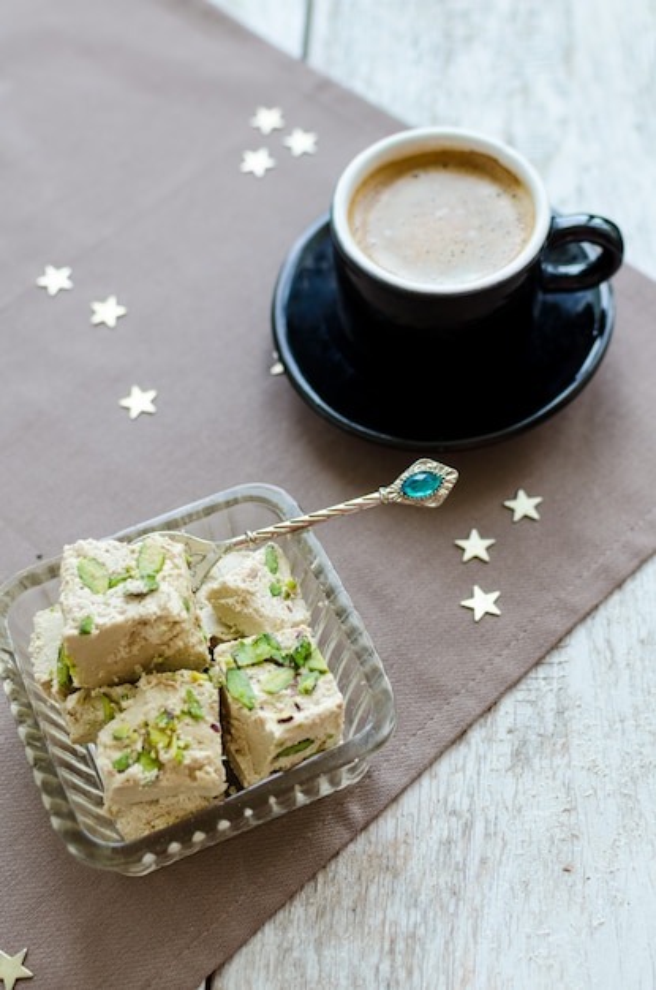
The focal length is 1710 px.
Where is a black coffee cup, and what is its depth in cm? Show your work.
Position in the image: (454, 249)
Edges: (334, 249), (622, 242)
Size in pixels = √((622 − 334)² + (249 − 242)²) = 288 px
Physical size ≈ 10.1 cm
Depth = focal length × physical size / size in pixels = 1710 × 10.1 / 288 = 60.0 cm
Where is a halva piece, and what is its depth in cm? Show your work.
Position in the image: (277, 702)
Edges: (272, 772), (282, 630)
Size in pixels = √((282 − 272)² + (772 − 630)²) = 142 px
Physical size ≈ 4.3 cm
Depth = focal length × physical size / size in pixels = 1710 × 4.3 / 142 = 51.8 cm
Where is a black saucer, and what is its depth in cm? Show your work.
Position in the image: (440, 391)
Edges: (275, 343), (588, 378)
Size in pixels = √((588 − 275)² + (378 − 343)²) = 315 px
Physical size ≈ 11.3 cm
Depth = focal length × physical size / size in pixels = 1710 × 11.3 / 315 = 61.3 cm
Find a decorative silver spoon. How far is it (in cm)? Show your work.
Position in the image: (403, 492)
Edges: (138, 540), (457, 473)
Size in pixels = √((457 − 138)² + (540 − 473)²) = 326 px
Physical size ≈ 10.7 cm
Depth = focal length × physical size / size in pixels = 1710 × 10.7 / 326 = 56.1 cm
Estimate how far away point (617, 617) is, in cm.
59.4
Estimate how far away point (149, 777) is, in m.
0.506
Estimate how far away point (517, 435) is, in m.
0.599
